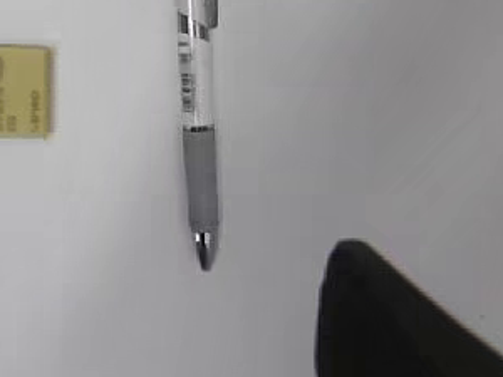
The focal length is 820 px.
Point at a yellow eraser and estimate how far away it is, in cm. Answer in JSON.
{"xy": [19, 67], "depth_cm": 28.4}
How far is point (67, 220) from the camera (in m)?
0.306
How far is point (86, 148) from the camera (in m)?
0.300
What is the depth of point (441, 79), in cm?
29.6
